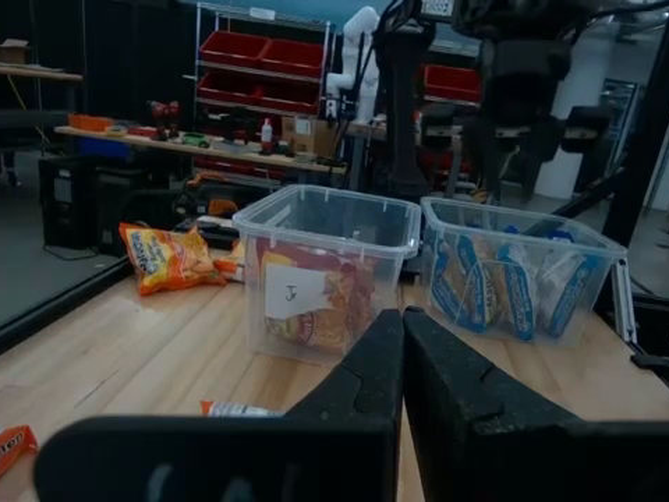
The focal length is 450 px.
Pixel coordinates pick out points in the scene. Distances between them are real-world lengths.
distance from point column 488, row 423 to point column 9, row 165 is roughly 4.75 m
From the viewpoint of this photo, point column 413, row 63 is 0.73 m away.
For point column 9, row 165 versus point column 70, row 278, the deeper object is point column 9, row 165.
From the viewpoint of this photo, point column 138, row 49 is 4.04 m away.
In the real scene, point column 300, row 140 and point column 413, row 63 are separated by 2.58 m, point to point.
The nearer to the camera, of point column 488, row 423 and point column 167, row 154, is point column 488, row 423.
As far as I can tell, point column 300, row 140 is 3.24 m from the camera.
